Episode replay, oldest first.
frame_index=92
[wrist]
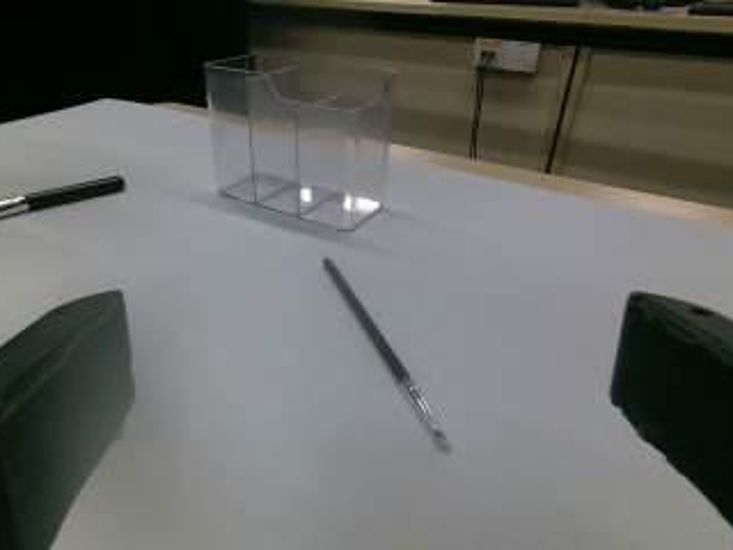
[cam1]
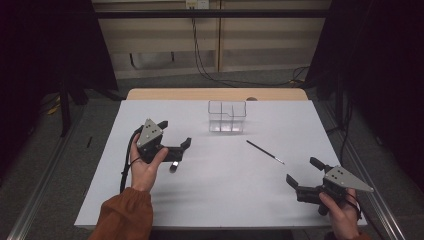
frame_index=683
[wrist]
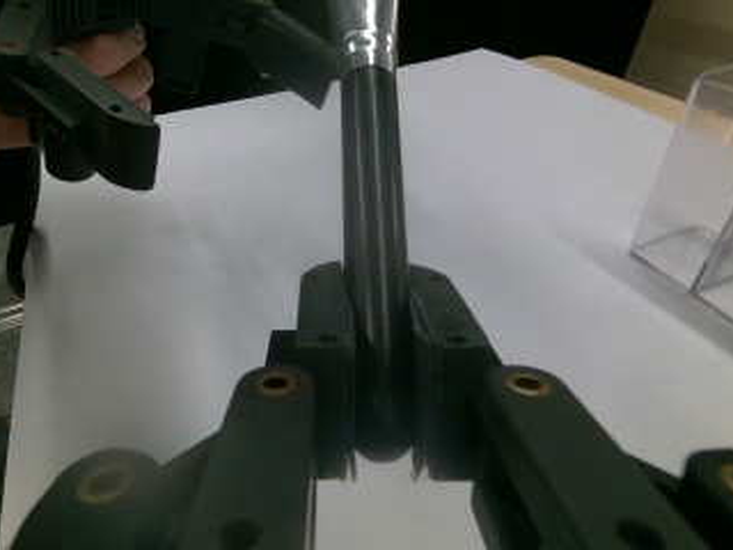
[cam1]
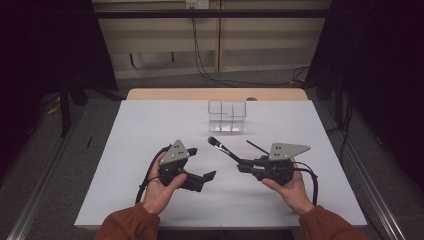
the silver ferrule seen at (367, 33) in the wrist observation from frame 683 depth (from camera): 9.2 centimeters
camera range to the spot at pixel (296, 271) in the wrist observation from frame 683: 28.9 centimeters
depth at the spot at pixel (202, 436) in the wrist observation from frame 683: 20.6 centimeters
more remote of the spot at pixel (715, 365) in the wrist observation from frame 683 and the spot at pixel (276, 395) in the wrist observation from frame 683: The spot at pixel (715, 365) in the wrist observation from frame 683
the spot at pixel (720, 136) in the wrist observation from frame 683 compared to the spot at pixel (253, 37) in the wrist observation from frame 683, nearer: The spot at pixel (253, 37) in the wrist observation from frame 683
